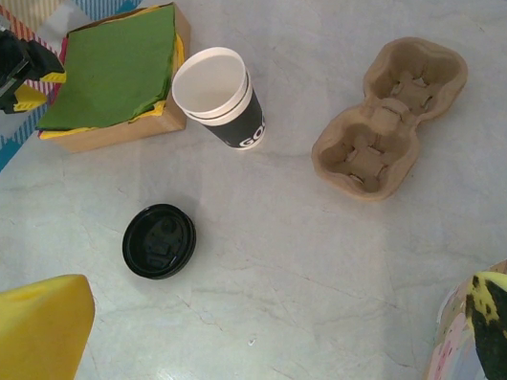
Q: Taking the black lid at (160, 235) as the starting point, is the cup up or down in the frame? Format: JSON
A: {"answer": "up"}
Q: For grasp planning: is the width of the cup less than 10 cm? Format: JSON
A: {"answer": true}
